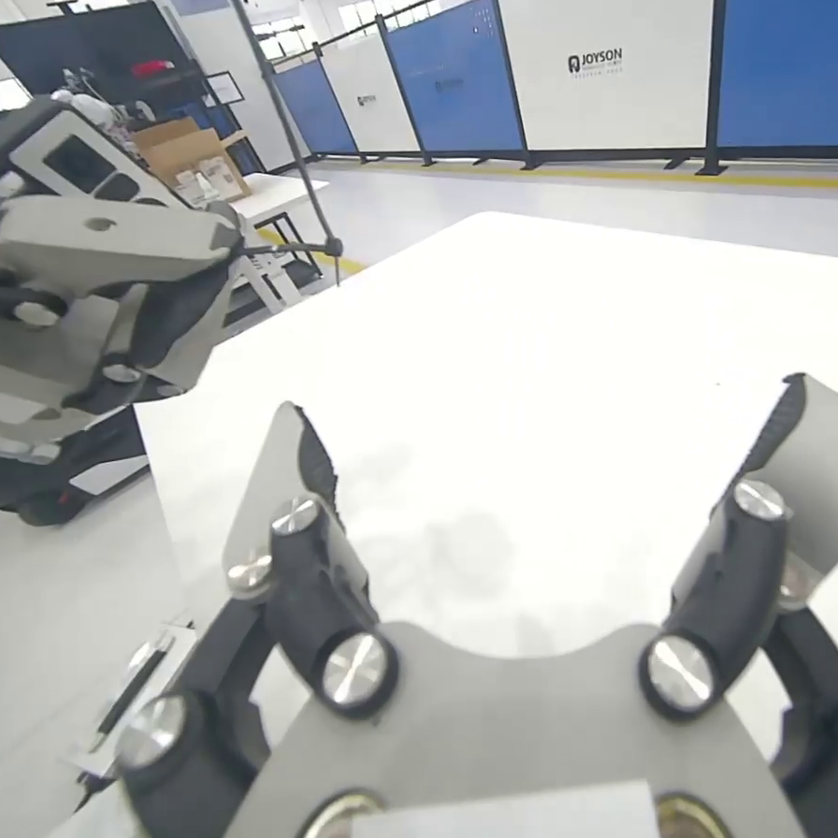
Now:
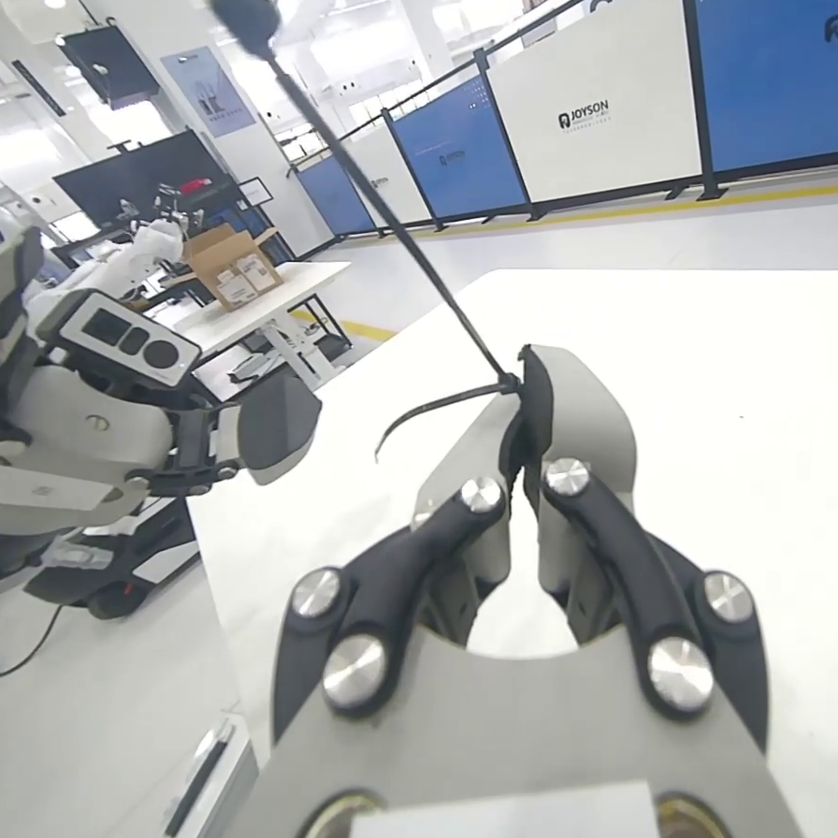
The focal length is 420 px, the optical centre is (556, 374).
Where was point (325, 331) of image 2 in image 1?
[293, 256]
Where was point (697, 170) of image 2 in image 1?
[700, 142]
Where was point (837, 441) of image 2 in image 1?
hidden
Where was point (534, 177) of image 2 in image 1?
[534, 122]
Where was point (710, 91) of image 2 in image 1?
[728, 57]
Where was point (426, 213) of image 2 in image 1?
[414, 144]
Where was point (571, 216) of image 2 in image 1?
[568, 171]
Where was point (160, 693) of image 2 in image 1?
[97, 600]
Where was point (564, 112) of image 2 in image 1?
[575, 55]
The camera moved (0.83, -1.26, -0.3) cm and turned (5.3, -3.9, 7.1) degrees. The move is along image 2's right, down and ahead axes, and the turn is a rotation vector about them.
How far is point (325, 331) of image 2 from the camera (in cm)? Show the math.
In image 1: (293, 256)
Lens distortion: small
With the camera's turn undone = (293, 256) rotated by (-5.3, 3.9, -7.1) degrees = (326, 330)
Parallax in x = 326 - 325 = 1 px, too small to triangulate
Estimated depth ~ 252.4 cm
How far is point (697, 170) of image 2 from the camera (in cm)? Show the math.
In image 1: (700, 142)
Lens distortion: small
With the camera's turn undone = (700, 142) rotated by (-5.3, 3.9, -7.1) degrees = (698, 169)
Parallax in x = 698 - 697 = 1 px, too small to triangulate
Estimated depth ~ 249.0 cm
